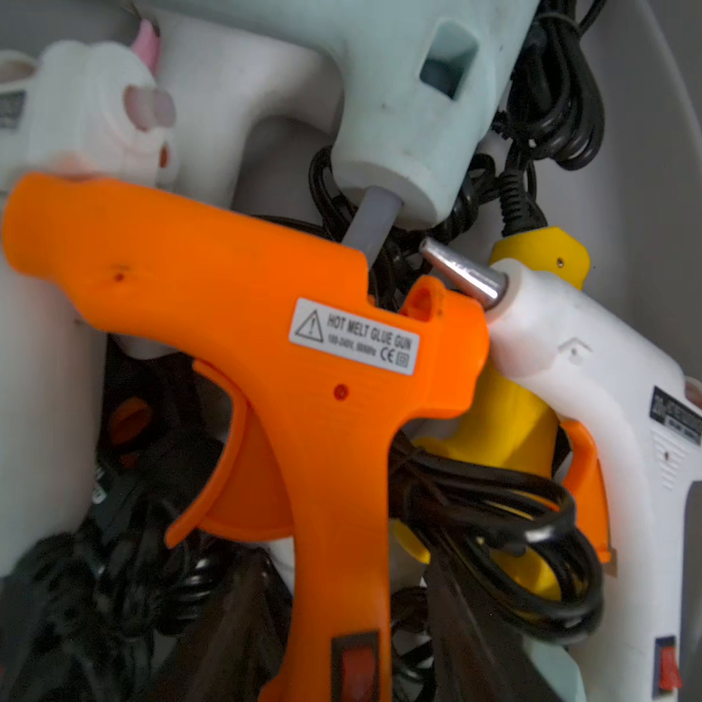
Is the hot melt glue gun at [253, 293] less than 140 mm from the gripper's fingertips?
Yes
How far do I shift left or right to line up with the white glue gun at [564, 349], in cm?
Right: 5.8 cm
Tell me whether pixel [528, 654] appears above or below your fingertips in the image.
Below
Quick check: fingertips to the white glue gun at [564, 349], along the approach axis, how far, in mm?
Roughly 30 mm
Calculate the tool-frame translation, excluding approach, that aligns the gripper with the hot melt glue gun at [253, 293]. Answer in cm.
Left: 1.8 cm and up: 6.2 cm
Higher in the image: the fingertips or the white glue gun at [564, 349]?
The white glue gun at [564, 349]
